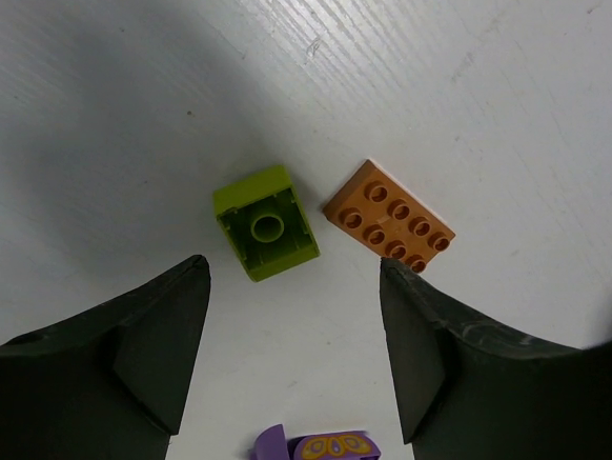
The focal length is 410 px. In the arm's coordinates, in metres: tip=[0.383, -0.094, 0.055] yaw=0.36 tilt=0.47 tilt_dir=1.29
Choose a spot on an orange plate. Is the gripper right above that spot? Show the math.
Orange plate: pixel (372, 210)
Where the gripper would land: (279, 236)
Error right in the picture: about 0.045 m
Error up in the picture: about 0.000 m
Picture right, in the arm's axes = (cos(yaw), sin(yaw)) = (cos(0.36), sin(0.36)) = (0.936, 0.352)
Picture up, in the arm's axes = (-sin(yaw), cos(yaw)) = (-0.352, 0.936)
Move = error right * picture right + error up * picture up = 0.045 * (0.936, 0.352) + 0.000 * (-0.352, 0.936) = (0.042, 0.016) m
New position = tip + move = (0.383, -0.094) + (0.042, 0.016) = (0.425, -0.078) m
Distance to move = sqrt(0.042^2 + 0.016^2) = 0.045 m
Lined up (within 0.02 m)? 0.045 >= 0.02, so no
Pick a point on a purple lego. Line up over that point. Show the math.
Purple lego: pixel (344, 450)
Where the gripper would land: (279, 236)
Error right in the picture: about 0.041 m
Error up in the picture: about -0.187 m
Picture right, in the arm's axes = (cos(yaw), sin(yaw)) = (cos(0.36), sin(0.36)) = (0.936, 0.352)
Picture up, in the arm's axes = (-sin(yaw), cos(yaw)) = (-0.352, 0.936)
Move = error right * picture right + error up * picture up = 0.041 * (0.936, 0.352) + (-0.187) * (-0.352, 0.936) = (0.104, -0.161) m
New position = tip + move = (0.383, -0.094) + (0.104, -0.161) = (0.487, -0.255) m
Distance to move = sqrt(0.104^2 + (-0.161)^2) = 0.192 m
Lined up before moving (within 0.02 m)? 0.192 >= 0.02, so no
